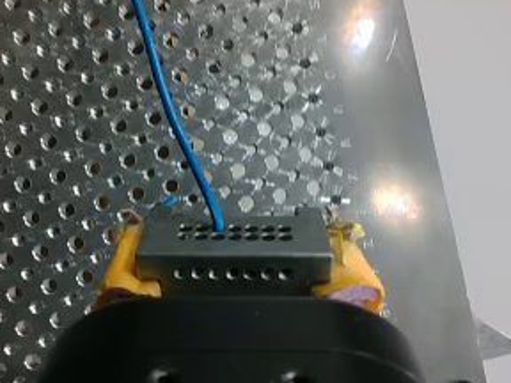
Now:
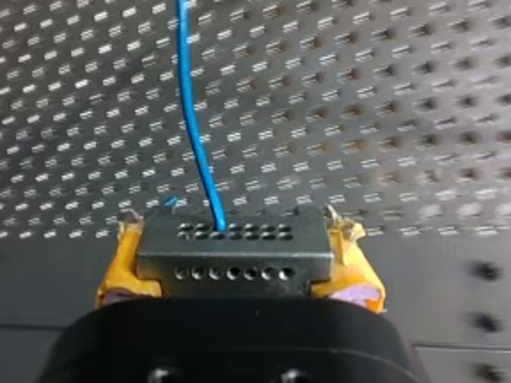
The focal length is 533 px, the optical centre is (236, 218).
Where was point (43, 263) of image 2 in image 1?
out of view
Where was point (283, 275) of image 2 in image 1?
moved
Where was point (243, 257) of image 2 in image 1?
moved
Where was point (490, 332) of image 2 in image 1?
out of view
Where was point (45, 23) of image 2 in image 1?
out of view
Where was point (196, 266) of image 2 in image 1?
moved
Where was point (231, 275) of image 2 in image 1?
moved
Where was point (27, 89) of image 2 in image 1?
out of view
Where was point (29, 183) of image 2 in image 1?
out of view
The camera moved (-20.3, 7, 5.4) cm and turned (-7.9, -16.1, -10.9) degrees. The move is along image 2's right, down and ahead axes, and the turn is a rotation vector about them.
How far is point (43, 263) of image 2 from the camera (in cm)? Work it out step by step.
Same point in image 1: out of view, so can't triangulate
Depth by eye ≈ 40.8 cm
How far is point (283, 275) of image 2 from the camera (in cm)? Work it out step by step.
Same point in image 1: it moved, so can't triangulate
Depth by eye ≈ 11.8 cm
